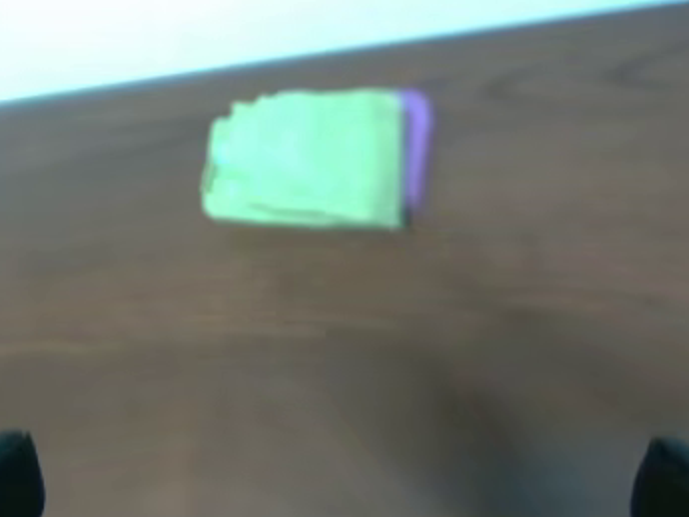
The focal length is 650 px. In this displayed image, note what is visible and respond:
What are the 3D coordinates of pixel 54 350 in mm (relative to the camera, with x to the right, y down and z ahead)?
(-232, 74, 517)

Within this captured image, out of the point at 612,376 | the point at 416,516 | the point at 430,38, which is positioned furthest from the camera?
the point at 430,38

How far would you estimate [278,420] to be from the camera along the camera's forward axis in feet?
1.45

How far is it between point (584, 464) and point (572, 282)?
131 millimetres

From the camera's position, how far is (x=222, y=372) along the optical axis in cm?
47.5

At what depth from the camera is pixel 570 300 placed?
456 mm

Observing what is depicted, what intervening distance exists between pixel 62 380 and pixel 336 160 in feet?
0.89

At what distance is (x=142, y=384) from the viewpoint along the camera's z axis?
482 millimetres

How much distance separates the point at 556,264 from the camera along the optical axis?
0.47 metres

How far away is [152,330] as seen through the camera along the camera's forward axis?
51.0 centimetres

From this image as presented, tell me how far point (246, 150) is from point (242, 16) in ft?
0.73

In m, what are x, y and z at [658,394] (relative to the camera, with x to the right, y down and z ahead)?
(0.193, 0.084, 0.405)

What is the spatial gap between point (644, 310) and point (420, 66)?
13.10 inches

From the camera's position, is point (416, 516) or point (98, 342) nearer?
point (416, 516)

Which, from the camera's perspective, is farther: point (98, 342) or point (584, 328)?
point (98, 342)

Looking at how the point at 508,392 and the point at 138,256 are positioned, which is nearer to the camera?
the point at 508,392

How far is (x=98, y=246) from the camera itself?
579 mm

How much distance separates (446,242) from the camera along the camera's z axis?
507mm

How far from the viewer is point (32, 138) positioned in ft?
2.31

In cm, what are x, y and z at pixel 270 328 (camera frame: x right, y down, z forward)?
(-5.6, 5.2, 49.0)

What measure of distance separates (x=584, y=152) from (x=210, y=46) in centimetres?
41.4

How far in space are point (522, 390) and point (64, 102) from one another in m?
0.60

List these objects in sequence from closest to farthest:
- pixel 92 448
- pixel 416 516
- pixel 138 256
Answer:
1. pixel 416 516
2. pixel 92 448
3. pixel 138 256
